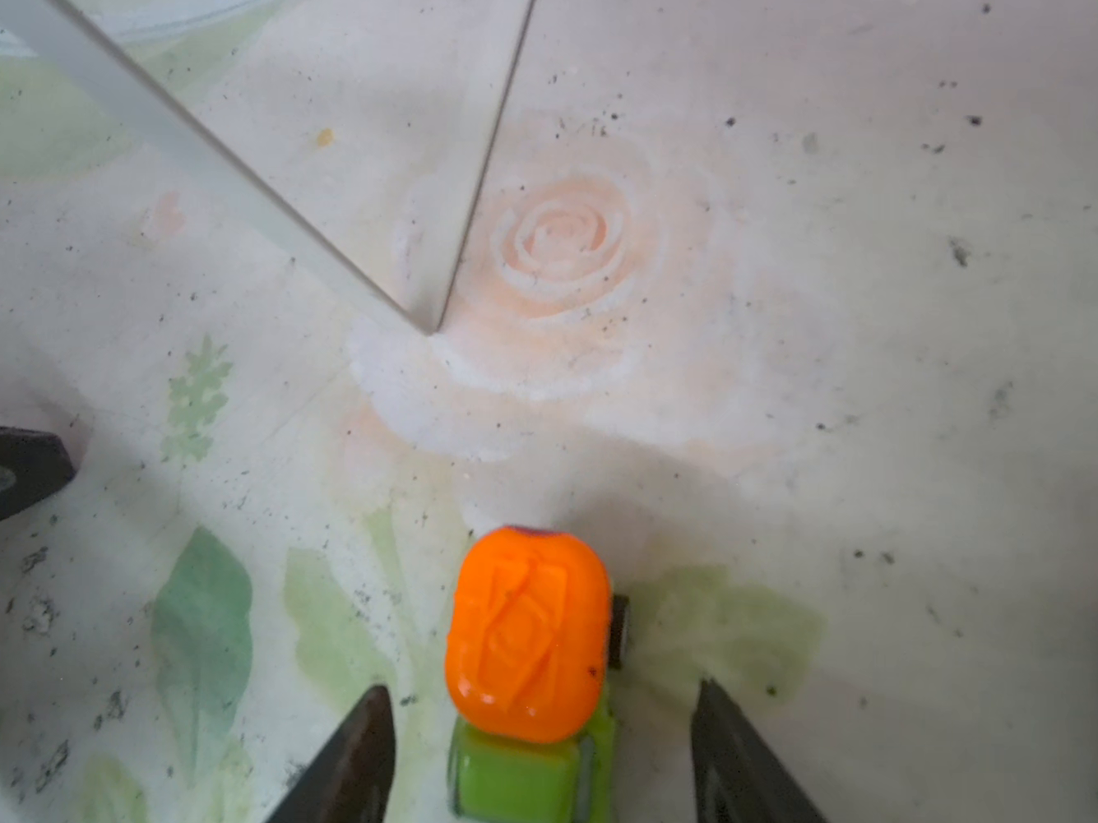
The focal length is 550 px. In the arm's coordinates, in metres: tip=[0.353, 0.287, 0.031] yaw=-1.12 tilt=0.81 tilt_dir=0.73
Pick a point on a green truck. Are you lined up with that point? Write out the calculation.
Green truck: at (517, 640)
Going straight down, the gripper lands at: (535, 716)
Error right in the picture ≈ 0.002 m
Error up in the picture ≈ 0.013 m
Picture right, in the arm's axes = (cos(yaw), sin(yaw)) = (cos(-1.12), sin(-1.12)) = (0.436, -0.900)
Picture up, in the arm's axes = (-sin(yaw), cos(yaw)) = (0.900, 0.436)
Move = error right · picture right + error up · picture up = 0.002 · (0.436, -0.900) + 0.013 · (0.900, 0.436) = (0.013, 0.004) m
Target = tip + move = (0.353, 0.287) + (0.013, 0.004) = (0.366, 0.291) m
Distance to move = √(0.013² + 0.004²) = 0.014 m
Lined up (within 0.02 m)? 0.014 < 0.02, so yes
